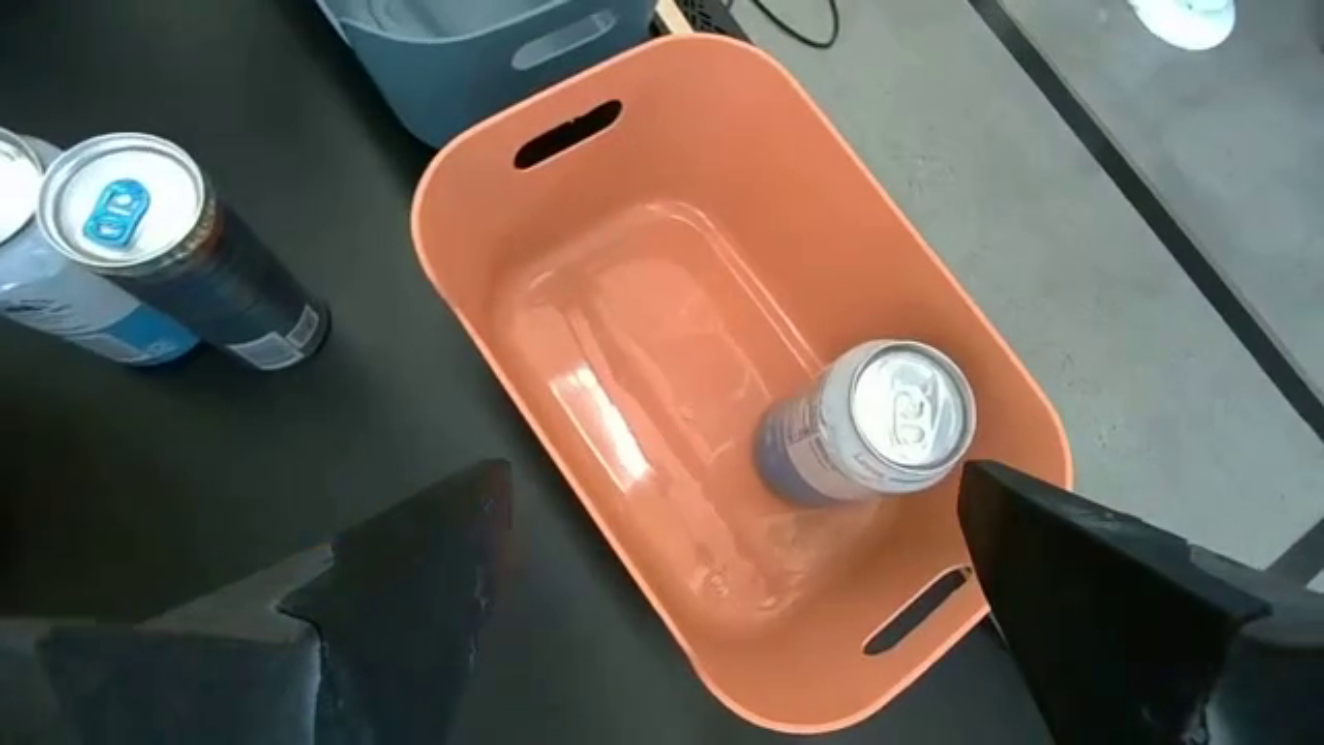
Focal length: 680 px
Query: Taking the soda can located at (135, 218) as the fixed target, in which direction, right or left, must the blue bin located at (458, 54) travel within the frame?
Result: left
Query: Judging by the photo, is the silver can located at (56, 299) more to the left or more to the right than the blue bin located at (458, 54)?
Result: left
